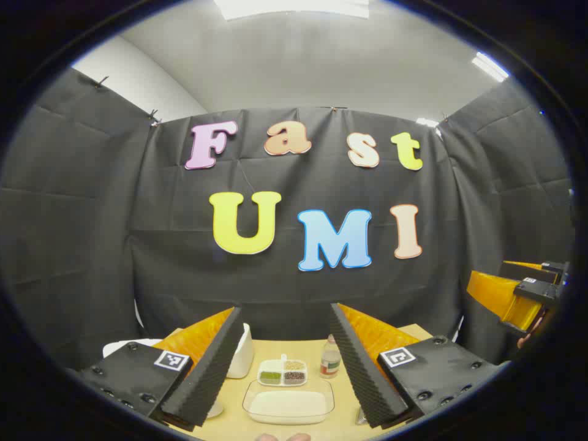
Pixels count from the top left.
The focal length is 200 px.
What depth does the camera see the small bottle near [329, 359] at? 45.2 cm.
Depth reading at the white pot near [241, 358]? 47.0 cm.
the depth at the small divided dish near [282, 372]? 50.6 cm.
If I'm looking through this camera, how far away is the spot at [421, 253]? 92.8 cm.
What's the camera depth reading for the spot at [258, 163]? 95.8 cm.
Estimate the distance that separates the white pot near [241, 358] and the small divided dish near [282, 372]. 18.2 cm.
